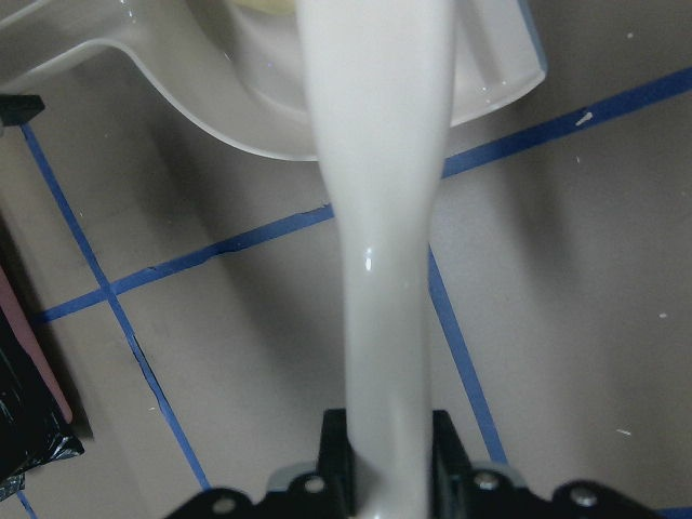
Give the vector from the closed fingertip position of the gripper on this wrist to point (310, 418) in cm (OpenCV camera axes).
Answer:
(-3.8, 5.3, 19.1)

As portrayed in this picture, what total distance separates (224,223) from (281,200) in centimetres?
4.4

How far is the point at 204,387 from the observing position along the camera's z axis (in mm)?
372

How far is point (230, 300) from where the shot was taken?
33.9 centimetres

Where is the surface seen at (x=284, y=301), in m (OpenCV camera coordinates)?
(-0.040, 0.026, 0.326)

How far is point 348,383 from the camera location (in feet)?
0.459

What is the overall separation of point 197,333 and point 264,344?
53 millimetres

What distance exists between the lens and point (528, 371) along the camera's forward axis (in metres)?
0.291

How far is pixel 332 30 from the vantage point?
0.125 metres

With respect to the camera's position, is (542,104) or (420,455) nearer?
(420,455)

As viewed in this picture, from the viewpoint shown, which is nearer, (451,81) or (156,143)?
(451,81)

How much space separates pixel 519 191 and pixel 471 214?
2.7cm

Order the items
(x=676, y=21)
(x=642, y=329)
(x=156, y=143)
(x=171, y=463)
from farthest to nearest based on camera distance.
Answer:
(x=171, y=463) → (x=156, y=143) → (x=642, y=329) → (x=676, y=21)

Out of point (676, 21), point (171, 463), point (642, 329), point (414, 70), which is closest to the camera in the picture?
point (414, 70)

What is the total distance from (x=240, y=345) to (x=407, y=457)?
232 millimetres

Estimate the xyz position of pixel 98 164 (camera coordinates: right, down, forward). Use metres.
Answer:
(-0.166, -0.065, 0.336)

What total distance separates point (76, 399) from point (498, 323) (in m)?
0.353

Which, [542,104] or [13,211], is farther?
[13,211]

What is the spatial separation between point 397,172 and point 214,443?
32.7cm

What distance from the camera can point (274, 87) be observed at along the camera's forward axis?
0.915ft

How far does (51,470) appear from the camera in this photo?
0.468 metres

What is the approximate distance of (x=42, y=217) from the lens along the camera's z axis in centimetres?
36.6

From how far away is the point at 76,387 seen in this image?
41.7 cm

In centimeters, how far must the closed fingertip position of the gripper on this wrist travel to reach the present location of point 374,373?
3.8

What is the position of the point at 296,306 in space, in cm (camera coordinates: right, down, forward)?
(-3.3, 2.9, 32.4)

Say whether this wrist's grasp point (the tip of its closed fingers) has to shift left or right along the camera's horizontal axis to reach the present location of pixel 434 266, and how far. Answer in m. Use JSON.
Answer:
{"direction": "right", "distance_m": 0.037}

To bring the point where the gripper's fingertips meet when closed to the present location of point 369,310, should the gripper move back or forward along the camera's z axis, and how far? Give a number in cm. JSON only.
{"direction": "back", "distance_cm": 2.6}
